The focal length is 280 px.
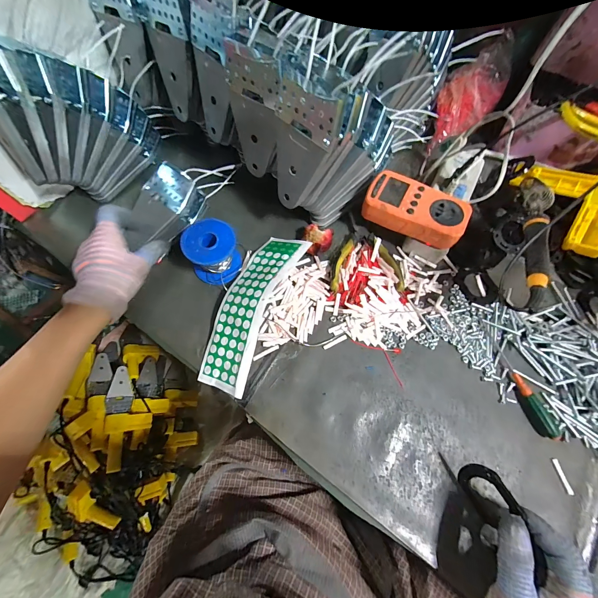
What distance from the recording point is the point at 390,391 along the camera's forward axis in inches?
13.38

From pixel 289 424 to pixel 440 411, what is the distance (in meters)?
0.18

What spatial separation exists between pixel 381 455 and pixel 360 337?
0.437 ft

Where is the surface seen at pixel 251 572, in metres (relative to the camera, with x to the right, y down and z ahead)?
(-0.052, 0.297, 0.307)

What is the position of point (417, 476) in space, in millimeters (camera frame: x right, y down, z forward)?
(130, 195, 310)

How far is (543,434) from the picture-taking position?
32.6 centimetres

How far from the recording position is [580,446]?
1.067 ft

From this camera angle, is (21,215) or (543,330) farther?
(21,215)

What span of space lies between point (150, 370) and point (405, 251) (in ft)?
3.14

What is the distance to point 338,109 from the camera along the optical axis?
0.803 ft

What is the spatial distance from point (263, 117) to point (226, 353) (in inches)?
10.42

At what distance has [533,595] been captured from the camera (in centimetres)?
22.6

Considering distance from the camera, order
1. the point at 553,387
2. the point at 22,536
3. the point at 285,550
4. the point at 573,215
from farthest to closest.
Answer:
the point at 22,536 > the point at 573,215 > the point at 553,387 > the point at 285,550

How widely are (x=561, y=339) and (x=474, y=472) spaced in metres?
0.21

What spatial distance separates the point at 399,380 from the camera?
345mm

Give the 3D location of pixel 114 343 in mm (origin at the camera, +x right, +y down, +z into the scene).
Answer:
(-730, 177, 1118)

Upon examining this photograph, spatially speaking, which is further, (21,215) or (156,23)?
(21,215)

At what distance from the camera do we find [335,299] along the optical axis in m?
0.37

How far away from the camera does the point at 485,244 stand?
0.41m

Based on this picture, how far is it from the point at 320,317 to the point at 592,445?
0.34 metres

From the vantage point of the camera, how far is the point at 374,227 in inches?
16.25

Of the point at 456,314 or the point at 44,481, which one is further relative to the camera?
the point at 44,481

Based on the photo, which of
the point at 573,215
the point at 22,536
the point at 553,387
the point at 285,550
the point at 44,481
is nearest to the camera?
the point at 285,550
